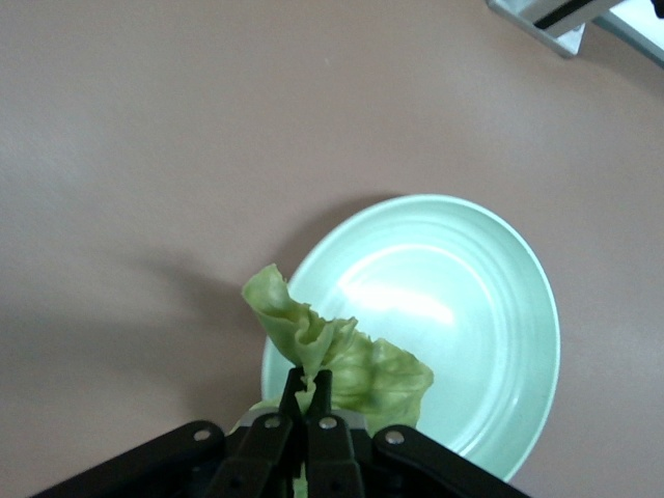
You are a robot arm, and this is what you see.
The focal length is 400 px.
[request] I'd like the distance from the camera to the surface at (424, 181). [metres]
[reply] approximately 0.258 m
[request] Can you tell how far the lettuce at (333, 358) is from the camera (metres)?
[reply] approximately 0.157 m
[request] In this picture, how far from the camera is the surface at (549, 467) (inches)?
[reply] approximately 11.8 in
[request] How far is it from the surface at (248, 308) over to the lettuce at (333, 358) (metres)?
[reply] approximately 0.082 m
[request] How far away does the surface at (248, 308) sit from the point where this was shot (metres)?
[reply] approximately 0.223 m
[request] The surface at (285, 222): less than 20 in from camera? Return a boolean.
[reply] true
